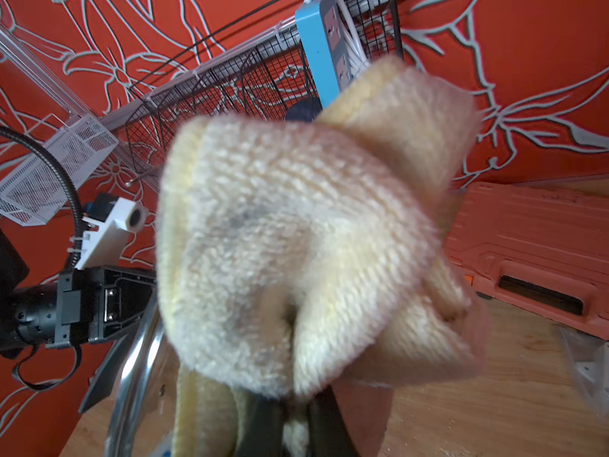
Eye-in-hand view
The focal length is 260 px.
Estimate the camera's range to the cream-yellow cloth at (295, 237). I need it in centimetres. 6.1 centimetres
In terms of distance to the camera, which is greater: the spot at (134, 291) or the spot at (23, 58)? the spot at (23, 58)
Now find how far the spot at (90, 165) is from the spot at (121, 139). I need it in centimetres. 14.2 centimetres
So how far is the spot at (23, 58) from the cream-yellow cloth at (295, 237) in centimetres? 94.5 centimetres
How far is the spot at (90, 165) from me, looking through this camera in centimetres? 62.6 centimetres
